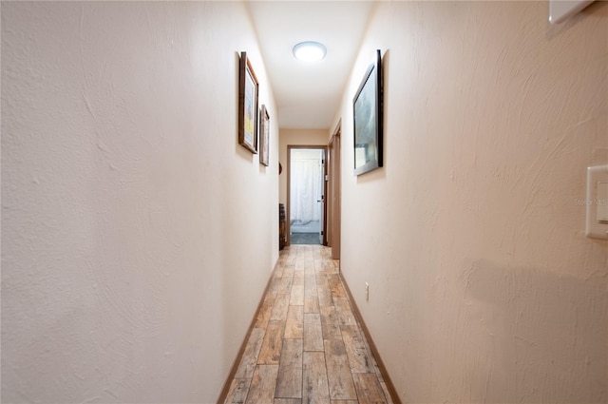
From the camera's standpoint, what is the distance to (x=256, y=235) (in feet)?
7.59

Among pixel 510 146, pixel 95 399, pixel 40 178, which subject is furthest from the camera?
pixel 510 146

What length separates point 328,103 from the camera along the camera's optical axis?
372 cm

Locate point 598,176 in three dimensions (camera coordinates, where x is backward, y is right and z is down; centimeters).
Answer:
(-43, 48, -4)

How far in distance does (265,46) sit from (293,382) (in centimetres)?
254

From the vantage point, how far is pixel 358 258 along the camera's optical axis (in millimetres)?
2320

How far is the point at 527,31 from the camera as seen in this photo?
0.56m

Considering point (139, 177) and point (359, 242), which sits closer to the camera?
point (139, 177)

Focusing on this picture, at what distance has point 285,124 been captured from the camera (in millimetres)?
4844

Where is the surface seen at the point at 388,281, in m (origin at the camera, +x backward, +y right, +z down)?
(-1.51, 0.48, 0.46)

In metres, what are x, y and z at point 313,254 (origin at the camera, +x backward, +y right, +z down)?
(-4.63, 0.17, 0.92)

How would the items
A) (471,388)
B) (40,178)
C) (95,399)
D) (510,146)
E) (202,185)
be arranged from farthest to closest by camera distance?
1. (202,185)
2. (471,388)
3. (510,146)
4. (95,399)
5. (40,178)

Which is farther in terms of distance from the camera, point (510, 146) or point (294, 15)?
point (294, 15)

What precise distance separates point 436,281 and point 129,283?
0.96m

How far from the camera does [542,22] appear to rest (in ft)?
1.72

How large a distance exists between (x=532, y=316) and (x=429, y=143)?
65 cm

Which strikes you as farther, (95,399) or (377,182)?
(377,182)

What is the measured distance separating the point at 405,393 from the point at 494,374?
72 cm

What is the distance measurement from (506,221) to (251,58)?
1.94 meters

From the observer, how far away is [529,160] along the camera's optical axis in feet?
1.84

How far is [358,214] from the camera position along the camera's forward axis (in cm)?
234

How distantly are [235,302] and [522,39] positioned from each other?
164 cm

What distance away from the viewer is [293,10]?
1865 mm
